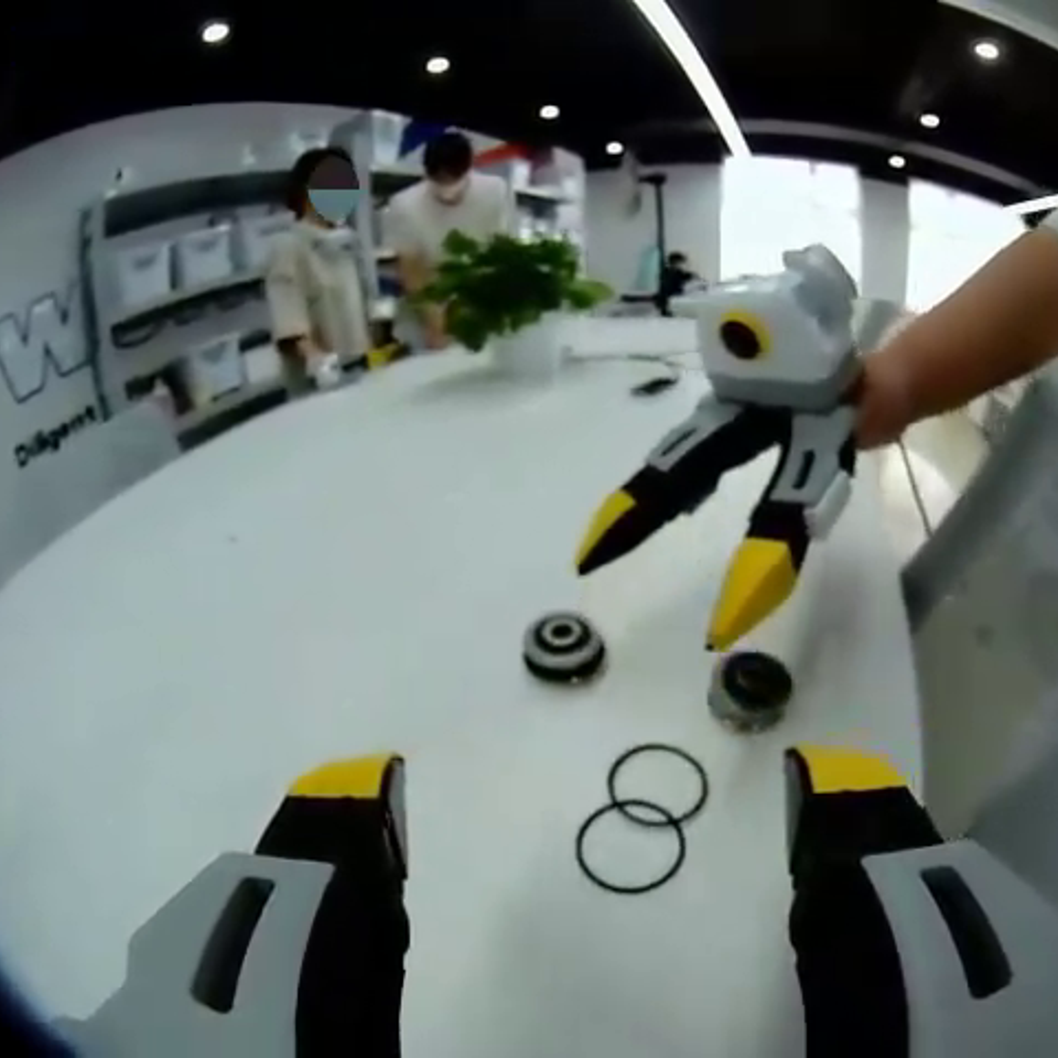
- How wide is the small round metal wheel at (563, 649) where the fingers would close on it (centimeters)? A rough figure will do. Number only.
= 4
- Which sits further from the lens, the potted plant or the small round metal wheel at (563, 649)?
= potted plant
